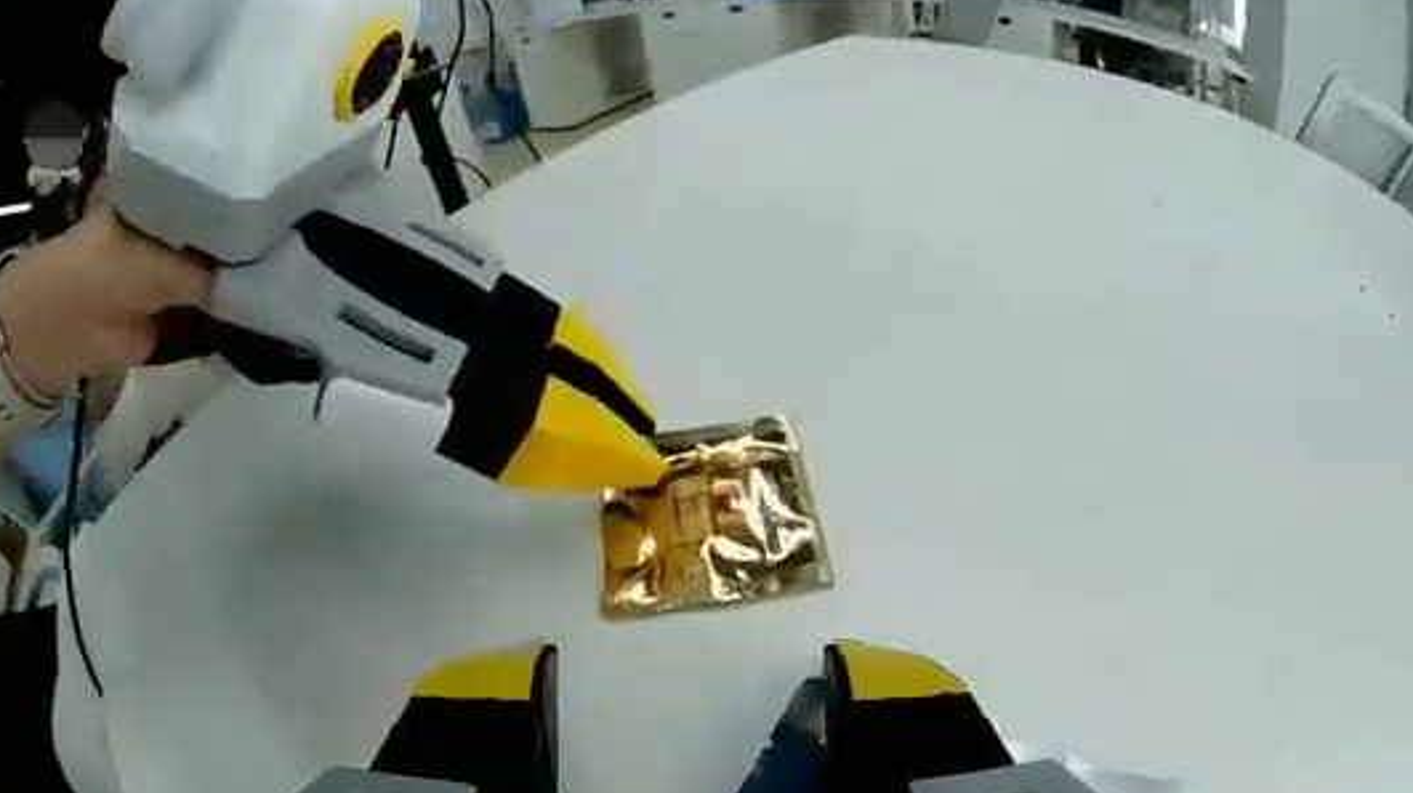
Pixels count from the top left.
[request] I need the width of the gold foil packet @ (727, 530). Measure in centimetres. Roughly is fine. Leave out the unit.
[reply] 6
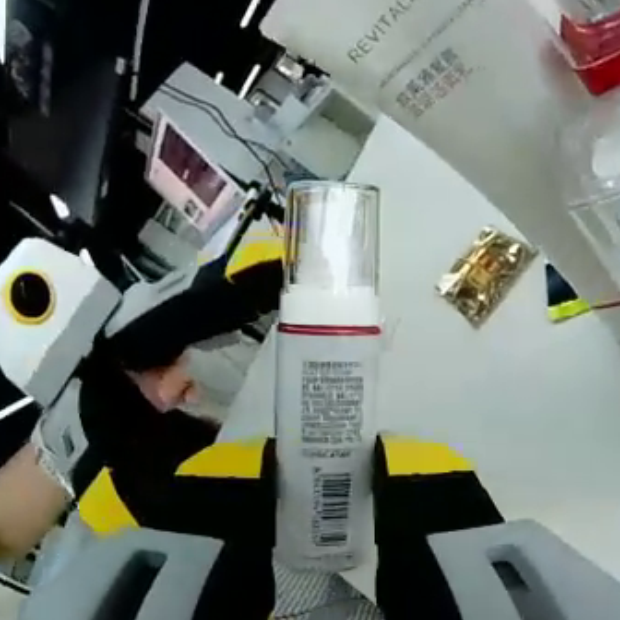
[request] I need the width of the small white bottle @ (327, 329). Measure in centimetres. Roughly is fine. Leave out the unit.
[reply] 3
